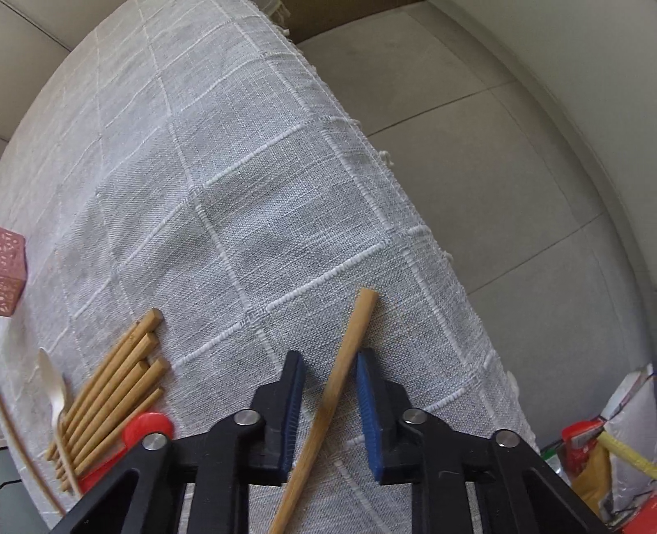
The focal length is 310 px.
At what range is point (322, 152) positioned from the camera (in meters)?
0.133

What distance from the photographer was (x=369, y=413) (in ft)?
0.231

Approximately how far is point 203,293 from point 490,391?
0.463ft

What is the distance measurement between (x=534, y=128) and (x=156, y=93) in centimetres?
55.9

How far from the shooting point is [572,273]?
38.0 centimetres

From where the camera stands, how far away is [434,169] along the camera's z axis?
0.440m

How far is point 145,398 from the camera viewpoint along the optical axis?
0.142 m

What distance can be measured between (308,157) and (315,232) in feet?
0.118

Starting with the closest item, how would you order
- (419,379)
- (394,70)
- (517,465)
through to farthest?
(517,465) < (419,379) < (394,70)

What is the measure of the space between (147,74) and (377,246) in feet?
0.776

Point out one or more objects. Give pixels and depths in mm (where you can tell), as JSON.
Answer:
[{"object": "lone chopstick", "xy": [349, 341], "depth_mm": 119}, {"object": "cloth fringe", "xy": [387, 159]}]

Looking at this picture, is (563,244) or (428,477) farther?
(563,244)

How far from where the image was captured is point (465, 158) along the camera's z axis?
0.430 m

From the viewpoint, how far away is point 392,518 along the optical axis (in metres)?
0.112

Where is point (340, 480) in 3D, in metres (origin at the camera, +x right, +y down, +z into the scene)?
(0.005, 0.094, 0.119)

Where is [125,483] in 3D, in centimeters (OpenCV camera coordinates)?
(-4.2, 4.3, 4.2)

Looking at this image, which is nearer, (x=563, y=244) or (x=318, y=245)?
(x=318, y=245)

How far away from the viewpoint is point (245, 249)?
0.448 ft
